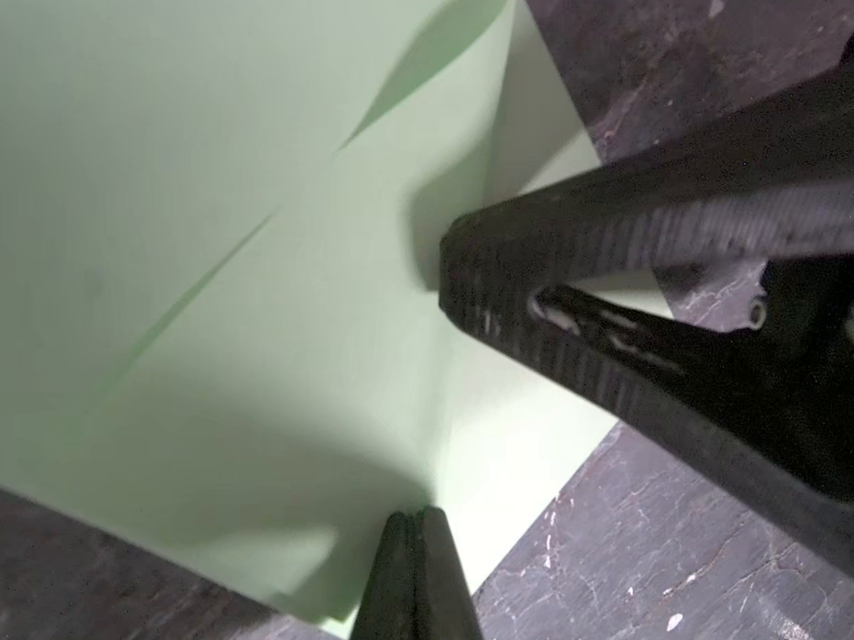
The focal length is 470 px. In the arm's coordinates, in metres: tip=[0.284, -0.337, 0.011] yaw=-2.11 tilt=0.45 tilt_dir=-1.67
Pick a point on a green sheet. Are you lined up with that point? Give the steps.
Green sheet: pixel (132, 123)
Spot straight below the gripper: (405, 534)
Error right in the image: about -0.038 m
Error up in the image: about 0.075 m
Image right, in the arm's axes = (cos(yaw), sin(yaw)) = (cos(-2.11), sin(-2.11)) = (-0.513, -0.858)
Image up, in the arm's axes = (-sin(yaw), cos(yaw)) = (0.858, -0.513)
Move = error right * image right + error up * image up = -0.038 * (-0.513, -0.858) + 0.075 * (0.858, -0.513) = (0.084, -0.006) m
Target = tip + move = (0.284, -0.337) + (0.084, -0.006) = (0.368, -0.343) m
Length of the move = sqrt(0.084^2 + (-0.006)^2) = 0.084 m
Lined up (within 0.02 m)? 0.084 >= 0.02, so no
